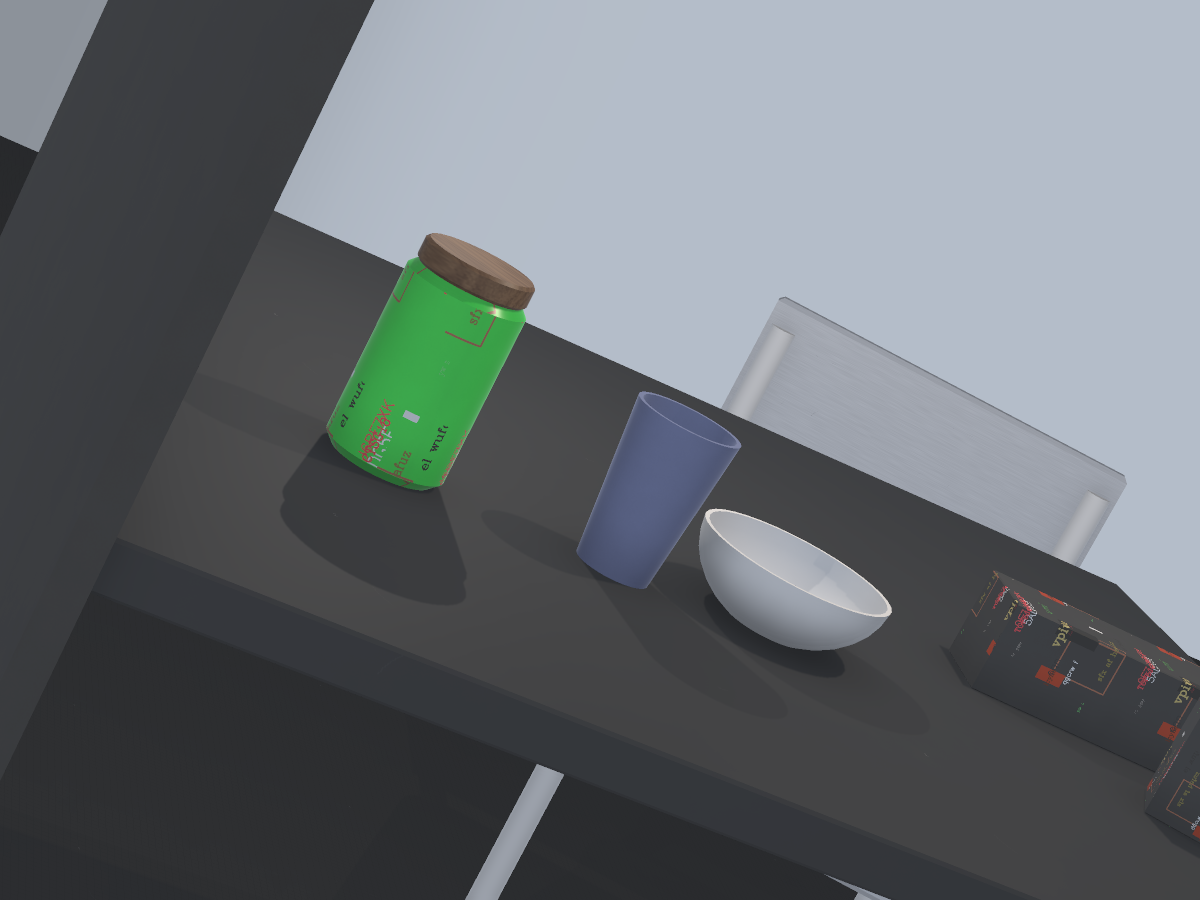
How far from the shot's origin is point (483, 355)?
1520 mm

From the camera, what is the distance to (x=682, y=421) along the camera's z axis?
1.605 metres

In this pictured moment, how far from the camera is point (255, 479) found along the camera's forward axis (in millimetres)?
1416

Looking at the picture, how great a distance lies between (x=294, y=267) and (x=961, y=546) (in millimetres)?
611

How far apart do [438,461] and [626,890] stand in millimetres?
2020

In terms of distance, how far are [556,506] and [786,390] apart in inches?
47.71

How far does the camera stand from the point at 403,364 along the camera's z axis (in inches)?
59.65

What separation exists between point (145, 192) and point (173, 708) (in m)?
1.957

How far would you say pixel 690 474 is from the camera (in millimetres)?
1551

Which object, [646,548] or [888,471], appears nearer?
[646,548]

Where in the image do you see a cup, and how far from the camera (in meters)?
[653, 488], 1.553 meters

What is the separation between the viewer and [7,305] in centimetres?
183.0

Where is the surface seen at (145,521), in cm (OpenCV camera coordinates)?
(-21.8, 3.4, 126.9)

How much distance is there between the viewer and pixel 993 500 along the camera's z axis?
2844mm

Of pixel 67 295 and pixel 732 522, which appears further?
pixel 732 522

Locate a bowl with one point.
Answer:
(780, 599)

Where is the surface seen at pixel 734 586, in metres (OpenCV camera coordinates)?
(0.081, 0.082, 1.592)

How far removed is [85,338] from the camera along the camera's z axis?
1.417m

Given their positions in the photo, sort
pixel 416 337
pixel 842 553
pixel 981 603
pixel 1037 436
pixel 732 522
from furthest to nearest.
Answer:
pixel 1037 436 > pixel 842 553 > pixel 981 603 > pixel 732 522 > pixel 416 337
